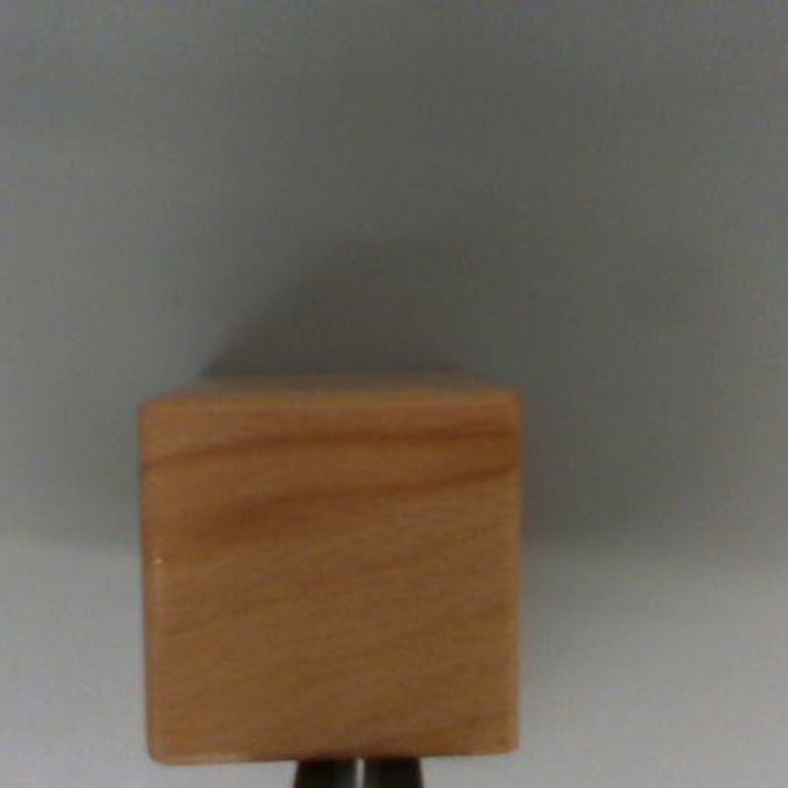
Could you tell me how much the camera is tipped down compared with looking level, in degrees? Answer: 84°
